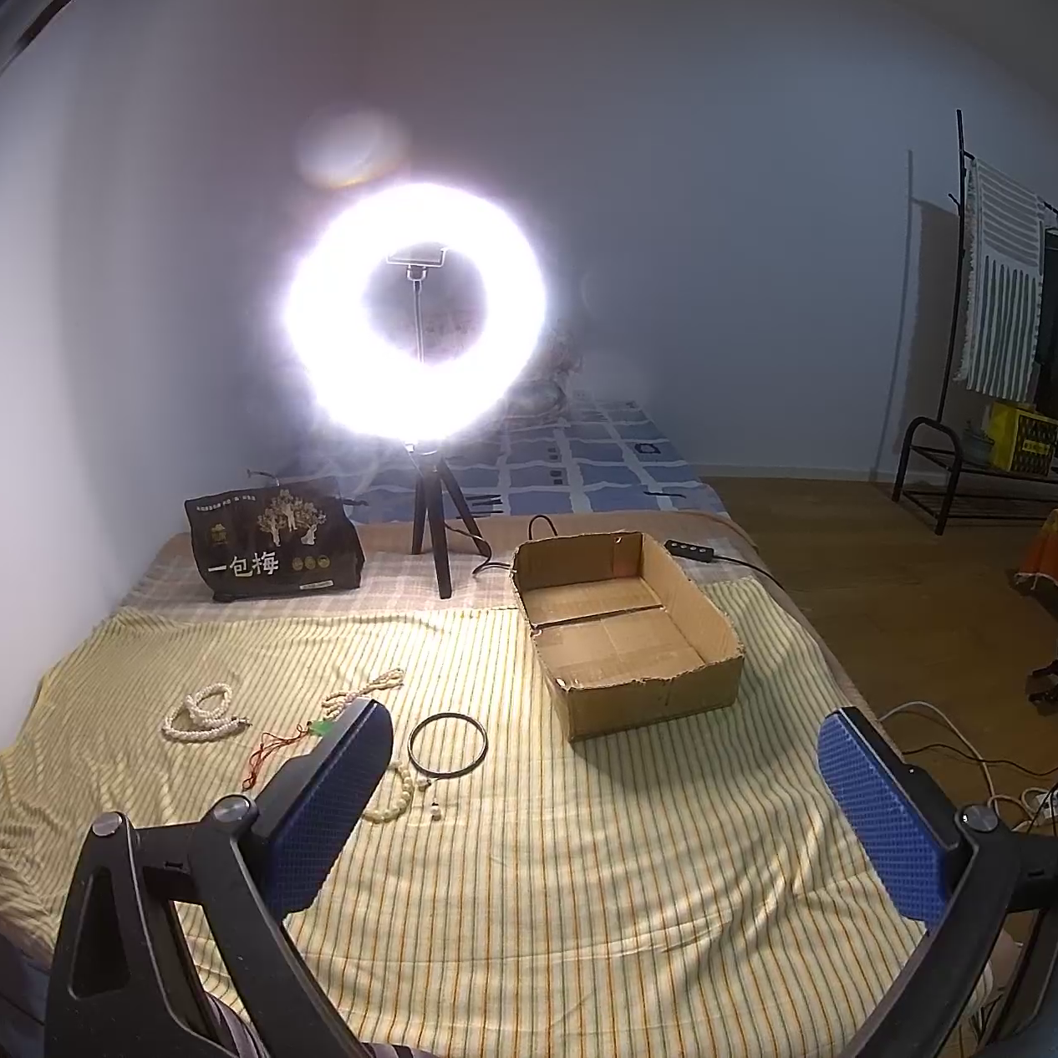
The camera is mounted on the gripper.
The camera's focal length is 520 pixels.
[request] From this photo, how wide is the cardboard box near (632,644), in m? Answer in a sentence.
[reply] The physical width of the cardboard box near (632,644) comes out to 0.188 m.
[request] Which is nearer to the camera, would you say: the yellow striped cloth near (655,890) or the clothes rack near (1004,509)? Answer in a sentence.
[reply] In the comparison between the yellow striped cloth near (655,890) and the clothes rack near (1004,509), the closer to the camera is the yellow striped cloth.
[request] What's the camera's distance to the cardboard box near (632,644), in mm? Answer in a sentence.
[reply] The cardboard box near (632,644) appears at a camera distance of 528 mm.
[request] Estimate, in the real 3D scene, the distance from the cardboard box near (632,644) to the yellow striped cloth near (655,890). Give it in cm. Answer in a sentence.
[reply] The straight-line distance between the cardboard box near (632,644) and the yellow striped cloth near (655,890) is 27.0 cm.
